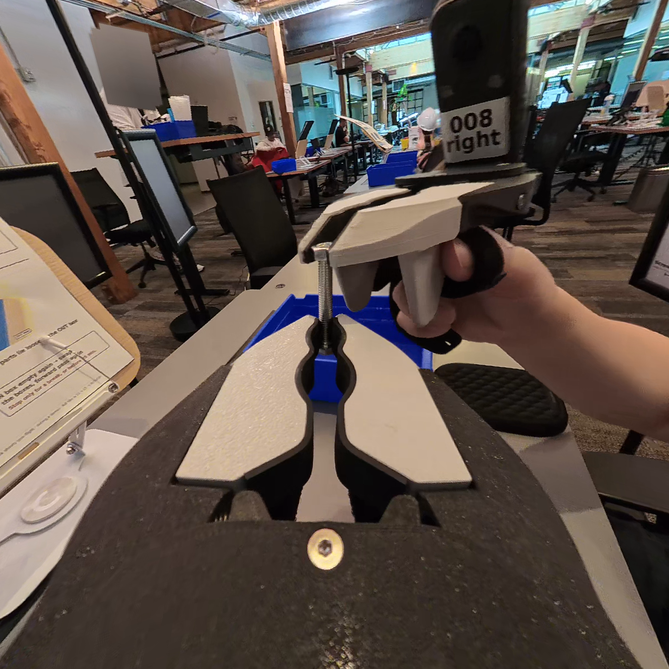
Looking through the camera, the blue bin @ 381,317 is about 0.61 m away.
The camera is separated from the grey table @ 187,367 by 0.64 m.
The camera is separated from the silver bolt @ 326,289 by 0.12 m.
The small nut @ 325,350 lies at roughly 0.13 m from the camera.
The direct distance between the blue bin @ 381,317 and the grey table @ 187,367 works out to 0.42 m.
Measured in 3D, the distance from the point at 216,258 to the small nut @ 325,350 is 3.89 m.
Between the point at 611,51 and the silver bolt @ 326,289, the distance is 8.15 m.
